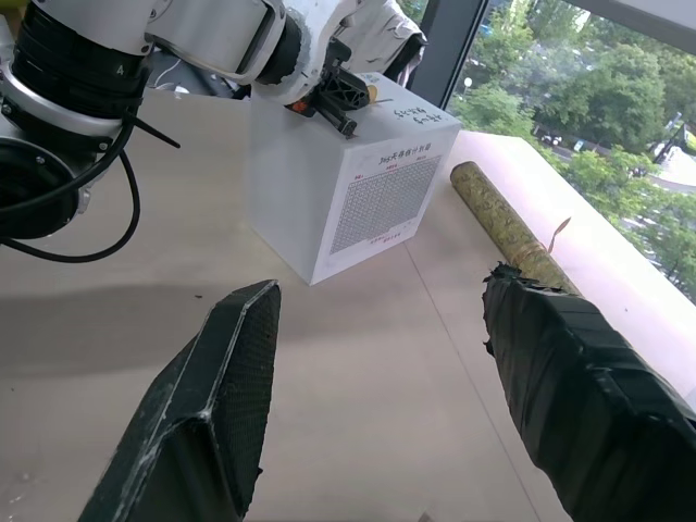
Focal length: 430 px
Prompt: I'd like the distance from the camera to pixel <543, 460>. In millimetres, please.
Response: around 75 millimetres

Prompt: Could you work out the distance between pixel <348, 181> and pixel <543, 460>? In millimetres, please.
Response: around 287 millimetres

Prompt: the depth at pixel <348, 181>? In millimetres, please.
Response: around 343 millimetres

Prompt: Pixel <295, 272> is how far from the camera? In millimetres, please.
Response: around 416 millimetres

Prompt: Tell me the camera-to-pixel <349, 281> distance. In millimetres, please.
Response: around 427 millimetres

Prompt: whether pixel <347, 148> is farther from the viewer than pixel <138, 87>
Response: yep

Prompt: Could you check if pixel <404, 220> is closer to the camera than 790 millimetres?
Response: yep

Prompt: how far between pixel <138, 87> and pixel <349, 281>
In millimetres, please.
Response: around 251 millimetres

